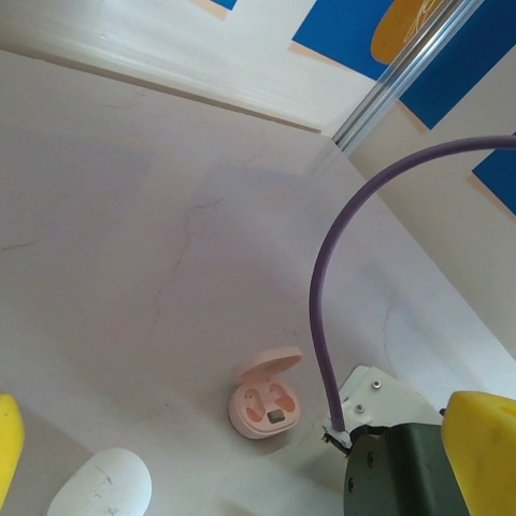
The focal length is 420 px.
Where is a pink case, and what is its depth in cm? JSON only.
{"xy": [264, 396], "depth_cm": 31.3}
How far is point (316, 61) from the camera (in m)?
0.71
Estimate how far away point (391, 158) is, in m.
0.84
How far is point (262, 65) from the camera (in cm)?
67.2
